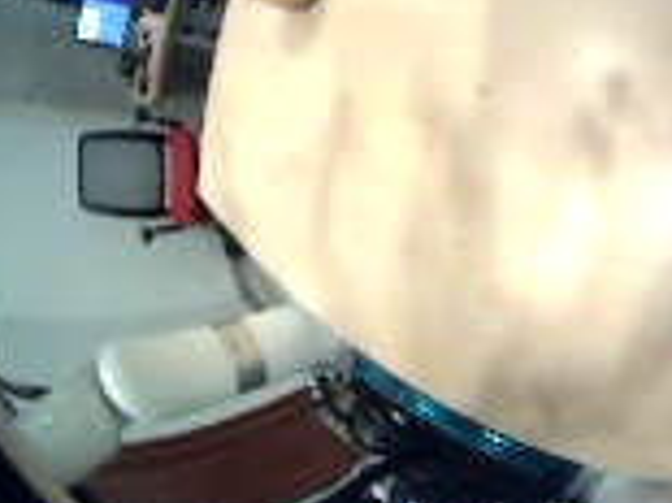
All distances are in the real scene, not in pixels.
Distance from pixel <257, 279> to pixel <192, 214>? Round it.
27 inches.

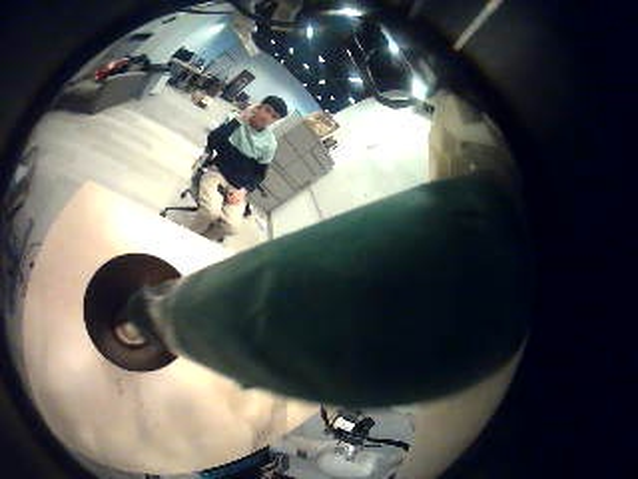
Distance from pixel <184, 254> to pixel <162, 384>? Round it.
14 inches.

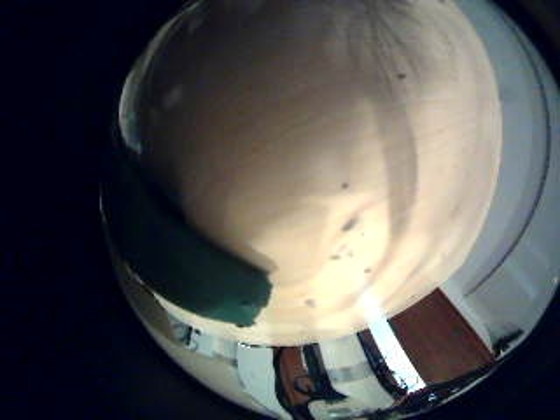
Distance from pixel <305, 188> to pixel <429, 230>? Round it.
3 inches.

